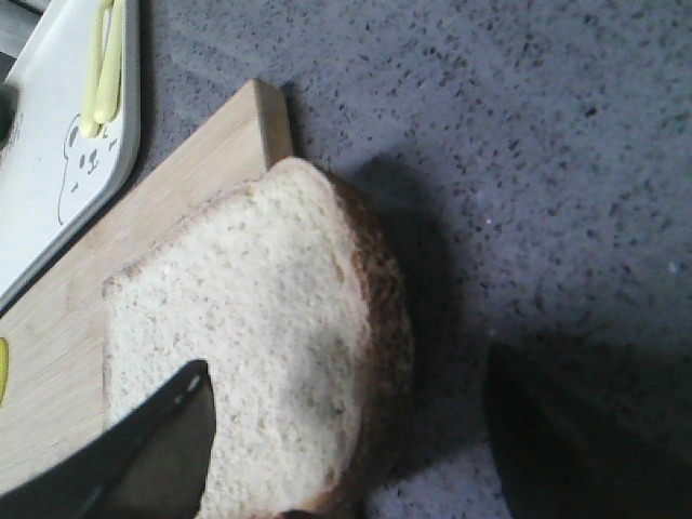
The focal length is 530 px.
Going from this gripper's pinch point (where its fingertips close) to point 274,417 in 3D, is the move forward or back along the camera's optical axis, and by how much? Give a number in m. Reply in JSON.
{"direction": "forward", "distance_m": 0.025}

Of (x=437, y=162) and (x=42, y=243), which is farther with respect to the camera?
(x=42, y=243)

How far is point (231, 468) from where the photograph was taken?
0.15 metres

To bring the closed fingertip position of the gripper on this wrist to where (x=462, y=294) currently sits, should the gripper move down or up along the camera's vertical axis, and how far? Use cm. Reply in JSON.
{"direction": "up", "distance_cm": 1.9}

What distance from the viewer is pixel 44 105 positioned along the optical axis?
18.81 inches

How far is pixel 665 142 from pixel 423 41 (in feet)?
0.29

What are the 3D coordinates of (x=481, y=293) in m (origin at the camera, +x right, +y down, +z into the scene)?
(0.038, 0.013, 0.145)

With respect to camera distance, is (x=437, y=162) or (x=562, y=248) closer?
(x=562, y=248)

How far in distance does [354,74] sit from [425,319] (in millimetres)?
100

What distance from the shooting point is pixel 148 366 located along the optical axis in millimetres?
192

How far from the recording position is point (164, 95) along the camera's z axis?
1.039ft

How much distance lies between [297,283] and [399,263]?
0.04 m

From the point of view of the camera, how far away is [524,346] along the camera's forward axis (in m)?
0.13

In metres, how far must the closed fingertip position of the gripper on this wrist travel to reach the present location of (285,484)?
0.04

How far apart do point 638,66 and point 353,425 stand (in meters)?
0.11

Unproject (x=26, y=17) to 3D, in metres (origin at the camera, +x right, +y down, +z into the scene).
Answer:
(-0.336, -0.243, 0.569)

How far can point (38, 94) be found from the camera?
1.651ft

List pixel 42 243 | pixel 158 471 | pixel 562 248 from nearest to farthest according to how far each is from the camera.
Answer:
pixel 158 471, pixel 562 248, pixel 42 243

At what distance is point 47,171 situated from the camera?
17.02 inches

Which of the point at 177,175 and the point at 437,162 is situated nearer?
the point at 437,162

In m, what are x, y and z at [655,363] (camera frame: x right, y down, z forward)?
(0.066, 0.025, 0.113)

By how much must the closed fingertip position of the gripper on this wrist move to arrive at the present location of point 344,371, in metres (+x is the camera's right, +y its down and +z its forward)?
(-0.003, -0.002, 0.012)

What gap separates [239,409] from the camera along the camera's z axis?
152mm

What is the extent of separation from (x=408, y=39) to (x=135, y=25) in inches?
9.45

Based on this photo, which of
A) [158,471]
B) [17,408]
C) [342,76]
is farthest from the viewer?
[17,408]

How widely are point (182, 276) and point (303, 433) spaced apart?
81 millimetres

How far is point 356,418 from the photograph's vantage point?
0.12m
